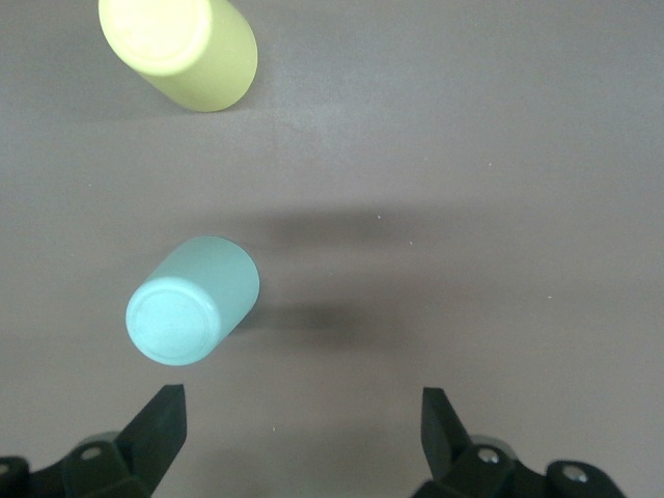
Query: If the wrist camera were remounted upside down, on which side of the gripper would the green cup near 192,301 show up in its photos, right or left?
Result: right
Query: Suppose the image is mirrored across its horizontal midline. Is the yellow cup near 183,47 then right or left of centre?
Result: left
